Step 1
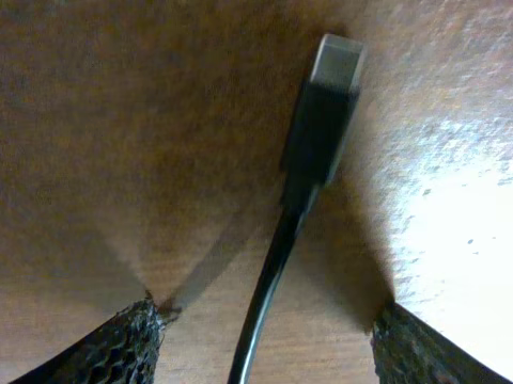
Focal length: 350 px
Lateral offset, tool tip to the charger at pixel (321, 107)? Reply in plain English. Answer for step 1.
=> Laterally, the charger at pixel (321, 107) lies away from the gripper tips by 0.4 inches to the right.
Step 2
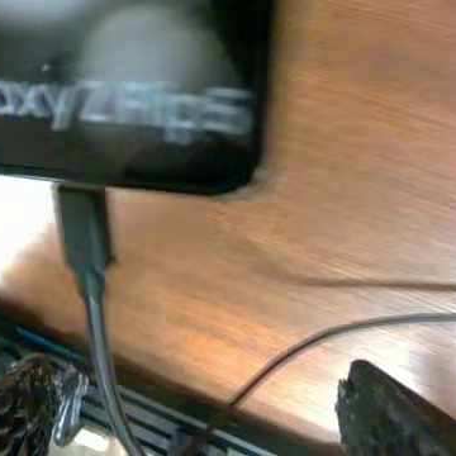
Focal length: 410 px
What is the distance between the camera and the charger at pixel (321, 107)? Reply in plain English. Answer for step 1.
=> Measured from the camera, the charger at pixel (321, 107) is 2.6 inches away.
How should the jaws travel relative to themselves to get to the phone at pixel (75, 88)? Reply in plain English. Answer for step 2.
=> In the tool frame, the phone at pixel (75, 88) is offset from the fingertips by 0.8 inches to the left, 2.5 inches up and 0.2 inches back.
